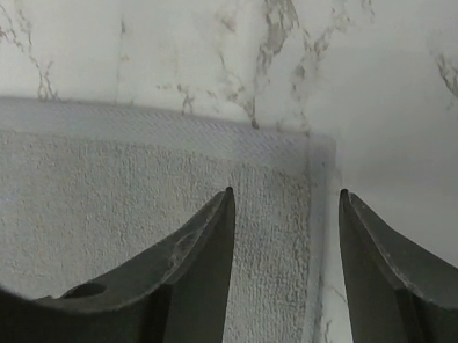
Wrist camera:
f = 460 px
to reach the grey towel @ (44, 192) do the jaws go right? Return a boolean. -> false
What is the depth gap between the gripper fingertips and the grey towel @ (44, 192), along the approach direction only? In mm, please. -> 39mm
